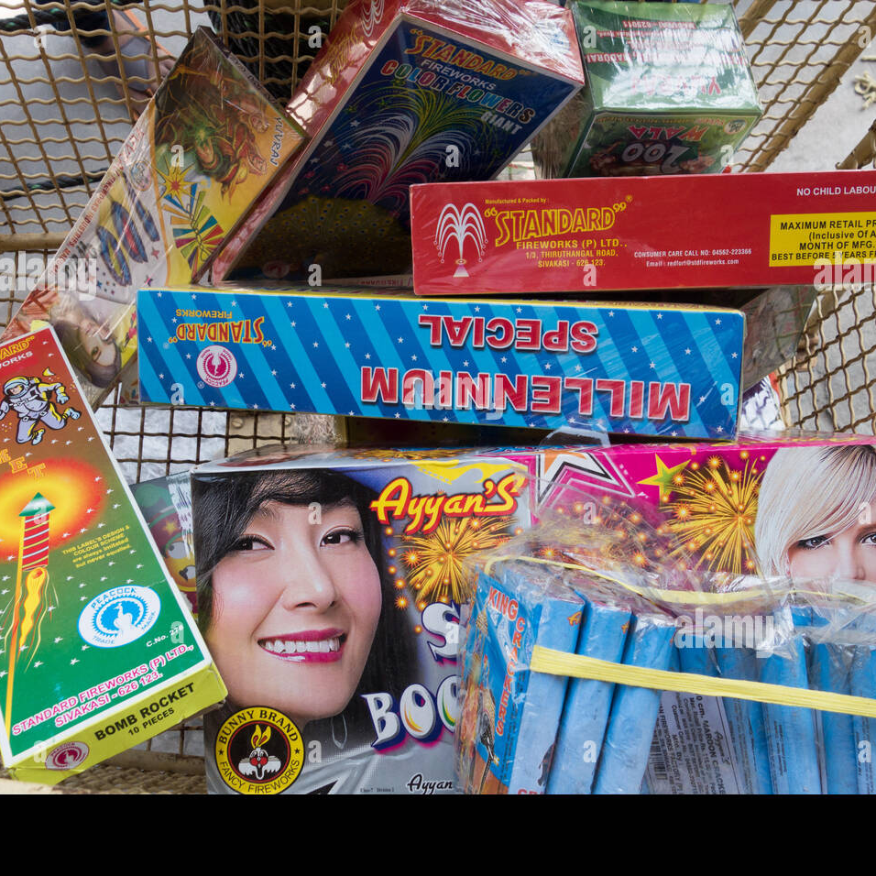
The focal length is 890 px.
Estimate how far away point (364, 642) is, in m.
0.76
